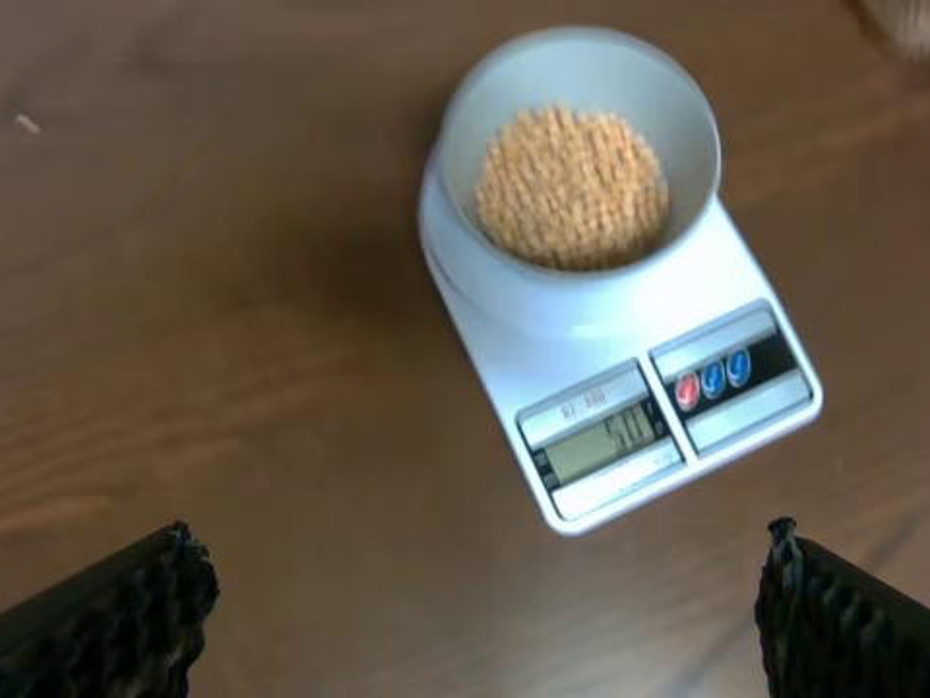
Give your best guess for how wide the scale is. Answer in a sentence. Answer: For the scale, the width is 152 millimeters.
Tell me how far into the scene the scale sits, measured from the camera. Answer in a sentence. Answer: The distance between the lens and the scale is 310 millimeters.
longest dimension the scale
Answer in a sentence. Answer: Measured along its longest side, the scale is about 219 millimeters.
